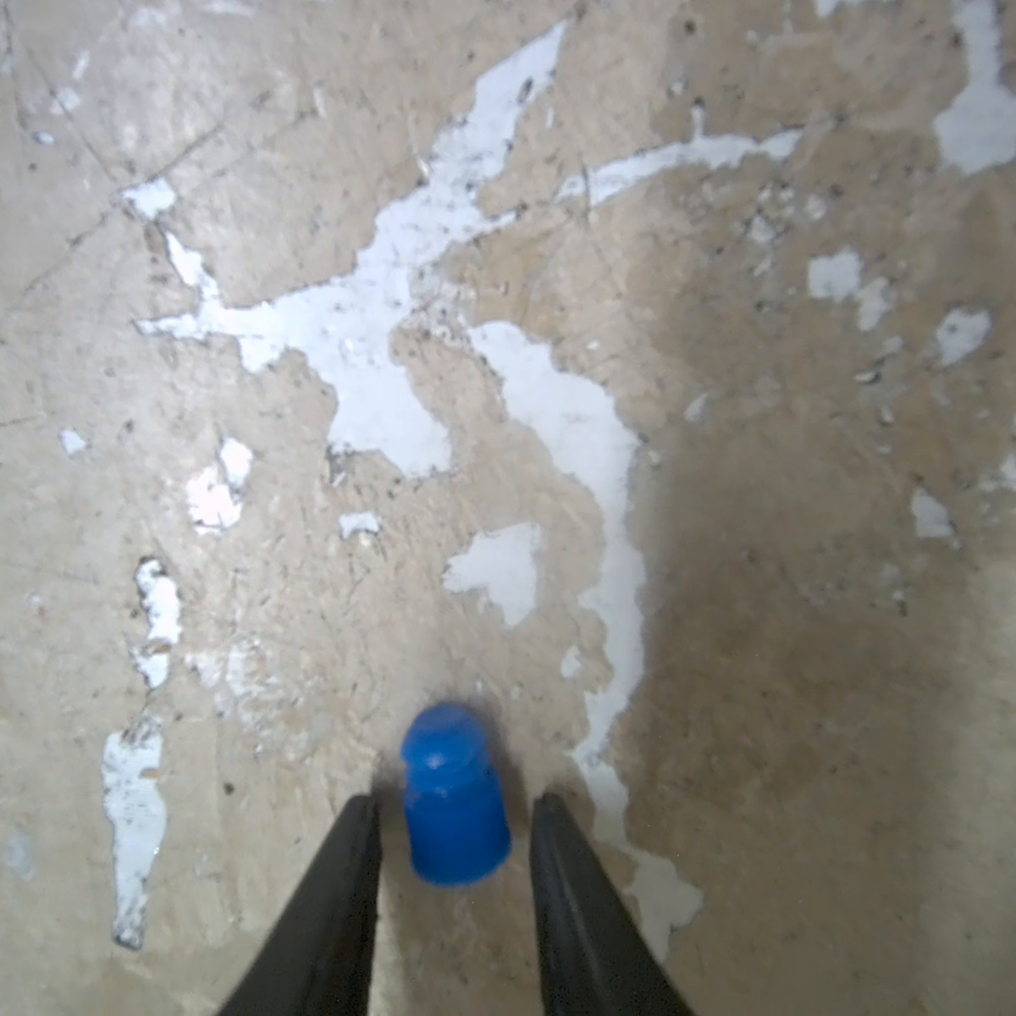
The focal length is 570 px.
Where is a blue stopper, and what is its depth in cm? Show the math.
Position in the image: (453, 809)
Opposite edges: (403, 801), (501, 786)
Apparent size = sqrt((501 - 403)**2 + (801 - 786)**2) = 99 px
Physical size ~ 1.5 cm
Depth = focal length * physical size / apparent size = 570 * 1.5 / 99 = 8.6 cm
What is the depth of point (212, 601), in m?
0.09
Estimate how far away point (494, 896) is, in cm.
10.3
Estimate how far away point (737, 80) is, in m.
0.08
